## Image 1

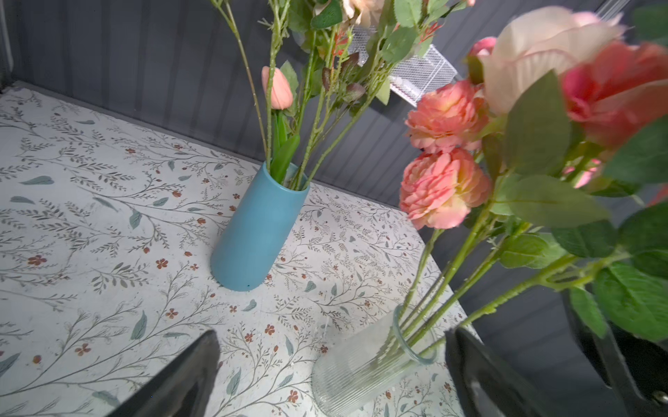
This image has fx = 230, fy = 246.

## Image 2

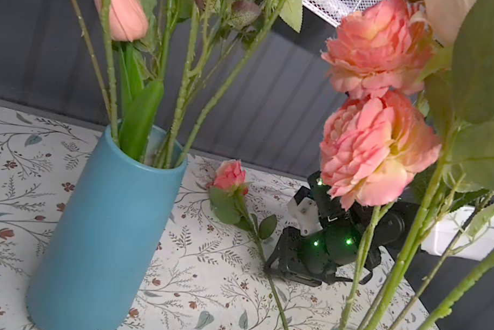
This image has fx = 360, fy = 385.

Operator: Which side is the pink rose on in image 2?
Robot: right
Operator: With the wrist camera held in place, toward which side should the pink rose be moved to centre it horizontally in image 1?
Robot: left
